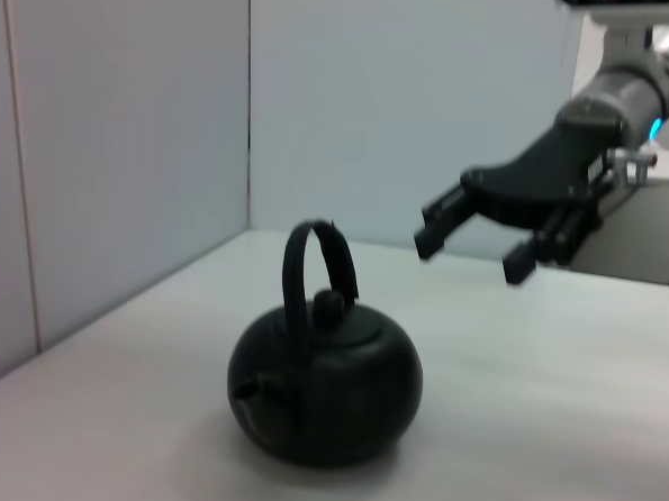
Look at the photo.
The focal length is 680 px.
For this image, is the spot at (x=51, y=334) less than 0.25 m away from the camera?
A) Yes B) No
B) No
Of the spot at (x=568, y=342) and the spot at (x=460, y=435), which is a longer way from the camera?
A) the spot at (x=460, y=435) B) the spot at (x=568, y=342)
B) the spot at (x=568, y=342)
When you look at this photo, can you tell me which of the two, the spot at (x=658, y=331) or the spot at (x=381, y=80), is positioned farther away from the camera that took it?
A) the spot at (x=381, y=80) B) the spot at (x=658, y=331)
A) the spot at (x=381, y=80)
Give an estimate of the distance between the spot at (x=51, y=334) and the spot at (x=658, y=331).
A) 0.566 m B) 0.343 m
A) 0.566 m
